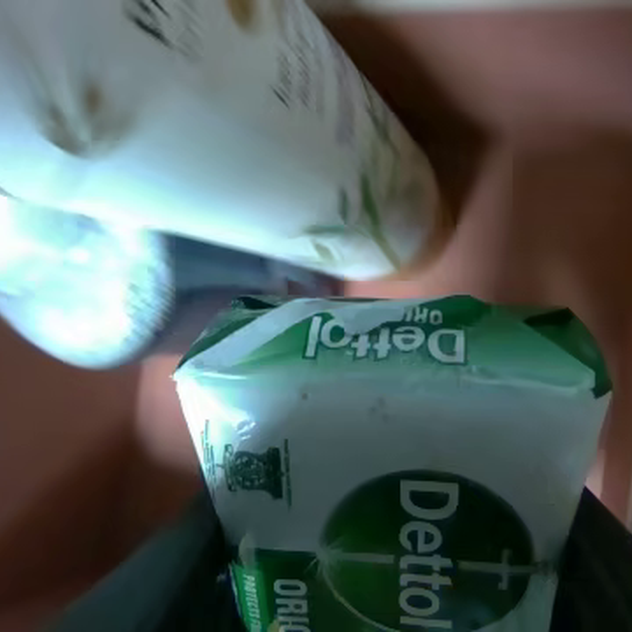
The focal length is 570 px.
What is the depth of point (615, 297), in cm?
17.9
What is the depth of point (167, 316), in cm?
11.9
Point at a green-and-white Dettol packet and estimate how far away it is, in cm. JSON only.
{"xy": [395, 474], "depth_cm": 7.0}
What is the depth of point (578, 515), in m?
0.078
